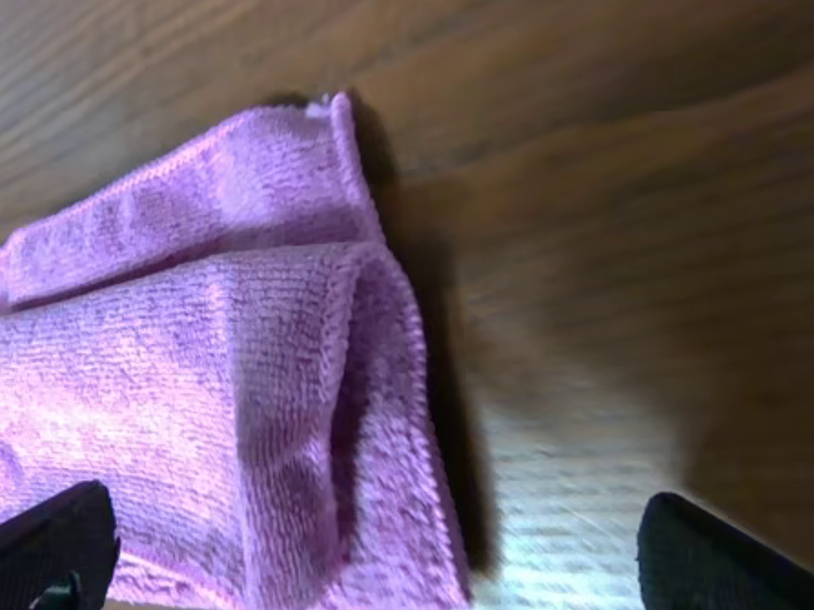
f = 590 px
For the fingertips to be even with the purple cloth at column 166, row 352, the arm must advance 50mm.
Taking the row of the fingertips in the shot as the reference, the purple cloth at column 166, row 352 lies above it.
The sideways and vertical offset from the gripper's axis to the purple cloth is 48mm to the left and 7mm up.
